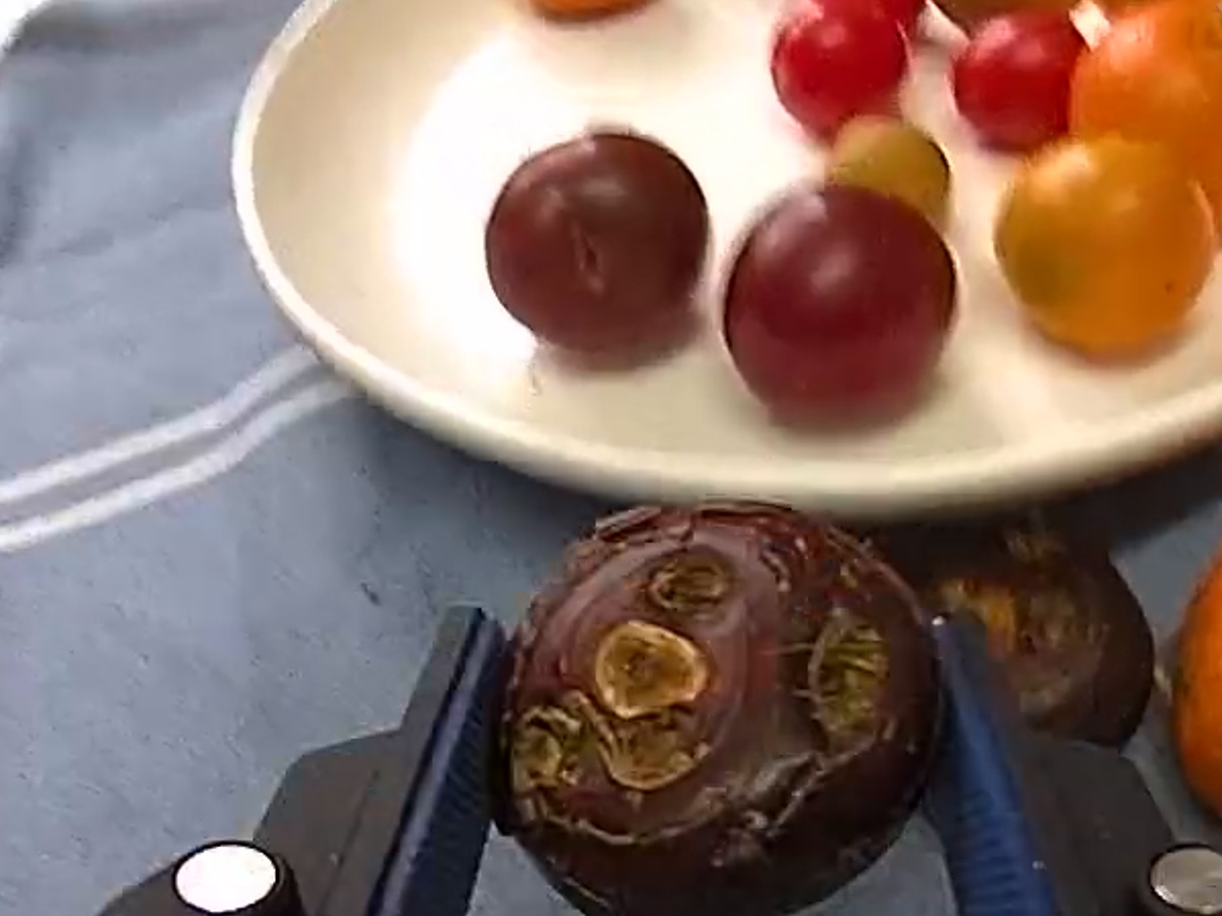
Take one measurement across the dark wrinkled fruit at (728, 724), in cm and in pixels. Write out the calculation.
Physical size ≈ 3.8 cm
Endpoints: (511, 696), (930, 751)
Apparent size = √((930 - 511)² + (751 - 696)²) = 423 px
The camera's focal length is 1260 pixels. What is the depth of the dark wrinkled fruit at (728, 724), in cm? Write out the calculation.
Depth = focal length × physical size / apparent size = 1260 × 3.8 / 423 = 11.3 cm
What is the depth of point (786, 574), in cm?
11.2
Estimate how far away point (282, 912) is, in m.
0.075
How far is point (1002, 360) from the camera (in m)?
0.223
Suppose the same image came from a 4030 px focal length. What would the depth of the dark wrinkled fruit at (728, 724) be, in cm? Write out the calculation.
Depth = focal length × physical size / apparent size = 4030 × 3.8 / 423 = 36.2 cm
